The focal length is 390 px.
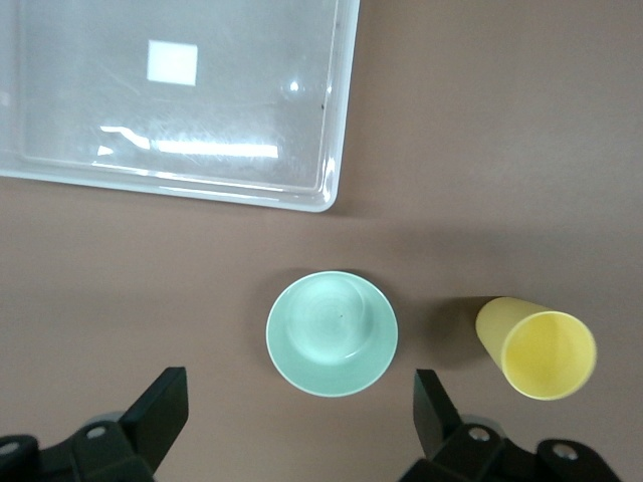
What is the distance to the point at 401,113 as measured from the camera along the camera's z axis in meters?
0.37

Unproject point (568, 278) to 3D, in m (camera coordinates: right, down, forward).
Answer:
(0.246, 0.034, 0.391)

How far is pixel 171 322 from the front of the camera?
396 millimetres

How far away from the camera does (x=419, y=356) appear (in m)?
0.40

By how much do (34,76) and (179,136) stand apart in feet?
0.47

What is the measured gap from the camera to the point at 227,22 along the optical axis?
13.99 inches

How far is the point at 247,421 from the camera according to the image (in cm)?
41.1

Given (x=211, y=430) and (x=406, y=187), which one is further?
(x=211, y=430)

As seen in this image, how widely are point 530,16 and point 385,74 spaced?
5.68 inches

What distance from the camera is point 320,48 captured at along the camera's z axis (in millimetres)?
360

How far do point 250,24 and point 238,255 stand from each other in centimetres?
21.6

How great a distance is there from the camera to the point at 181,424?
0.15 meters

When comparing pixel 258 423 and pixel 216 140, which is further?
pixel 258 423

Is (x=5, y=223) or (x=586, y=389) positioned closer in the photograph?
(x=5, y=223)

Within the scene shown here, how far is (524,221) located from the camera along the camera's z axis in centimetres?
38.3

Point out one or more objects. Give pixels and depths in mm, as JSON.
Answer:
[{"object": "white sticker", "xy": [172, 60], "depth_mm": 360}, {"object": "bowl", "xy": [331, 332], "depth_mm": 397}]

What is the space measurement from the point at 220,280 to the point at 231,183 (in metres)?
0.10

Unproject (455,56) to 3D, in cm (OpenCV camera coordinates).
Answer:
(12.3, -17.7, 36.2)
